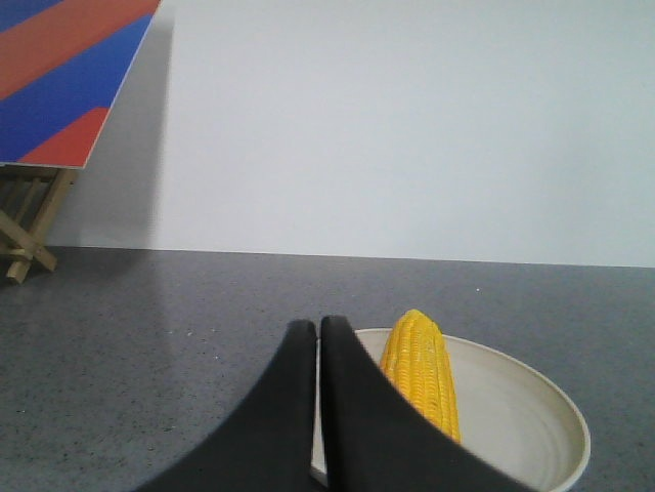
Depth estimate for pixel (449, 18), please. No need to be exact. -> 26 in
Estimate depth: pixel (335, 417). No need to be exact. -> 3 in
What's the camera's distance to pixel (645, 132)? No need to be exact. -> 27 in
